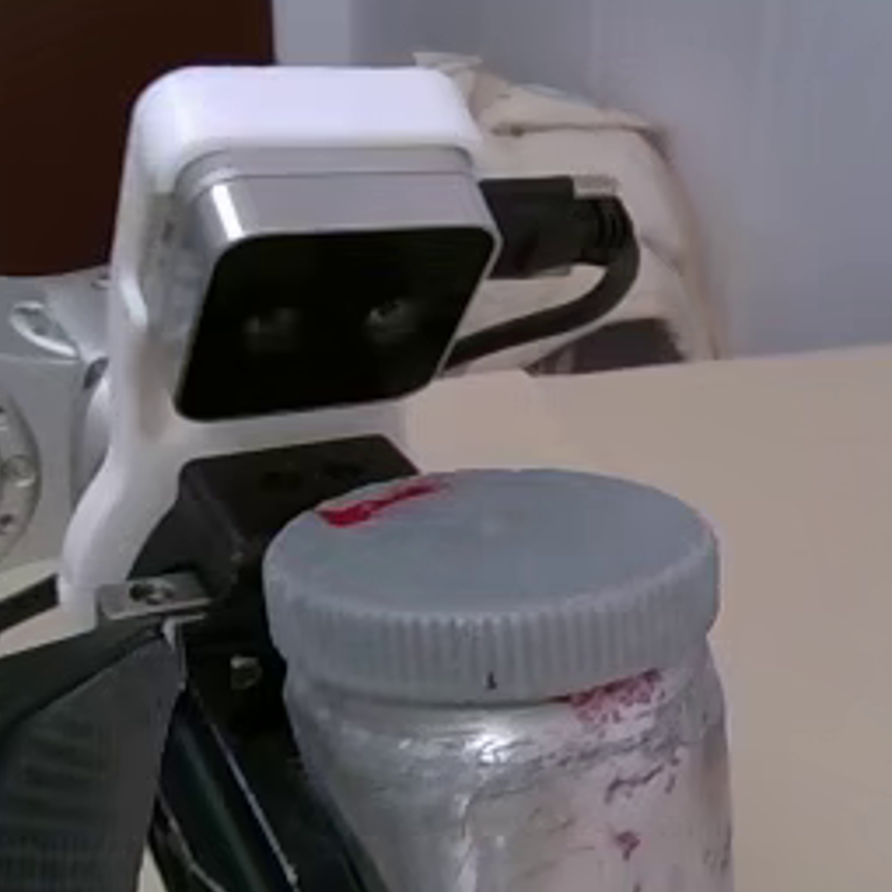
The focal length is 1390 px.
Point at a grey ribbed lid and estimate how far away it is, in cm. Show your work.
Position in the image: (603, 606)
Edges: (267, 595), (718, 579)
Span in the image = sqrt((718 - 267)^2 + (595 - 579)^2) = 451 px
Actual span ≈ 4.7 cm
Distance = focal length * actual span / span in the image = 1390 * 4.7 / 451 = 14.5 cm
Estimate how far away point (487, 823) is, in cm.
13.3
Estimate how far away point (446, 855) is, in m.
0.134
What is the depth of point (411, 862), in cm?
13.6
